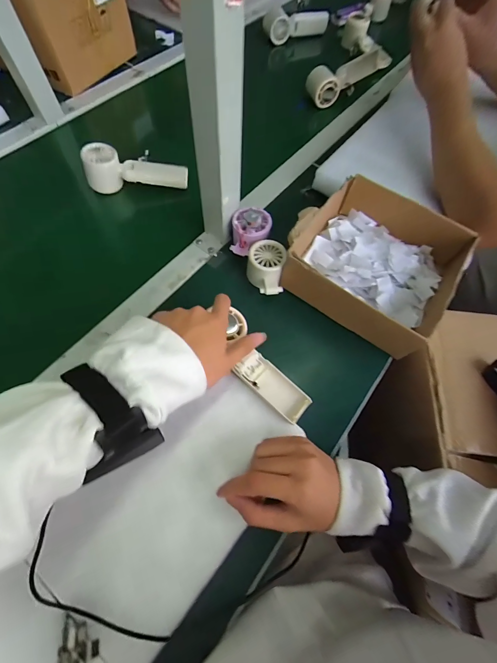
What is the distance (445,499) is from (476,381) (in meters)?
0.197

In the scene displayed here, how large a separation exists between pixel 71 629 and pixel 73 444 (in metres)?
0.205

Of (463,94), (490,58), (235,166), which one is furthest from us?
(490,58)

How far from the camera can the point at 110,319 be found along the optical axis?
0.417 meters

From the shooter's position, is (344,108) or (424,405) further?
(344,108)

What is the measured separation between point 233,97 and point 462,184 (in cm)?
37.1

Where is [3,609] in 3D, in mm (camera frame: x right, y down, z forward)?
(-224, 254, 275)

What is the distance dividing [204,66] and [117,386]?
297mm

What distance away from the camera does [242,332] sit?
1.193 feet

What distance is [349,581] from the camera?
37.7 cm

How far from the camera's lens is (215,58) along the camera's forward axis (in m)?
0.270

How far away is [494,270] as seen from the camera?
64.7 cm

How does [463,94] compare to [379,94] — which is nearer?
[463,94]

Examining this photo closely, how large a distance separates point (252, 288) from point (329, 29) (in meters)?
0.788

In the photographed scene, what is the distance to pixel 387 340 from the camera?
1.274 ft

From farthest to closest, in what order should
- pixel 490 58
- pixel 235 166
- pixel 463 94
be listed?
pixel 490 58, pixel 463 94, pixel 235 166

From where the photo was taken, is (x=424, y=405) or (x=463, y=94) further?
(x=463, y=94)

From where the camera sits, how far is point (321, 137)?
59.0cm

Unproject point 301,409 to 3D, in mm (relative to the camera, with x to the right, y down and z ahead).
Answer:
(65, 95, 367)

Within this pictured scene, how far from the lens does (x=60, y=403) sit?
0.193 m

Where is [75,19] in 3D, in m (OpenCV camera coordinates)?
(-0.318, -0.574, 0.554)

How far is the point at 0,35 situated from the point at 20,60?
0.035 metres

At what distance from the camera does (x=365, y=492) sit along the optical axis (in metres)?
0.300
